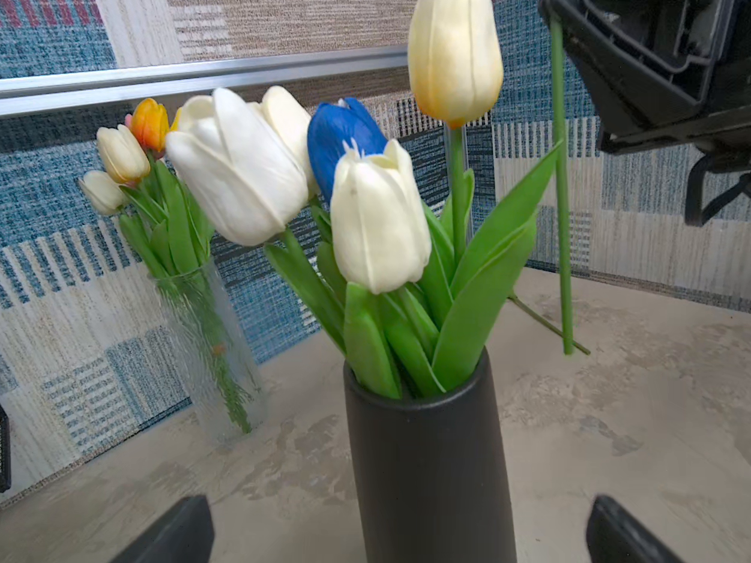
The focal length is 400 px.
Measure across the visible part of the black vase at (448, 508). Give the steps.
Actual size ≈ 7.7 cm
Endpoints: (361, 520), (510, 501)
Size in the image = √((510 - 361)² + (520 - 501)²) = 150 px
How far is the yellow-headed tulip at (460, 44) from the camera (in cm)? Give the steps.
Actual size ≈ 2.9 cm
Endpoints: (408, 50), (497, 41)
Size in the image = √((497 - 408)² + (50 - 41)²) = 89 px
Distance = focal length · actual size / size in the image = 400 · 2.9 / 89 = 13.0 cm
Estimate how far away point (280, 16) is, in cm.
57.8
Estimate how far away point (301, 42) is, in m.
0.61
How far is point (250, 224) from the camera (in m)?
0.13
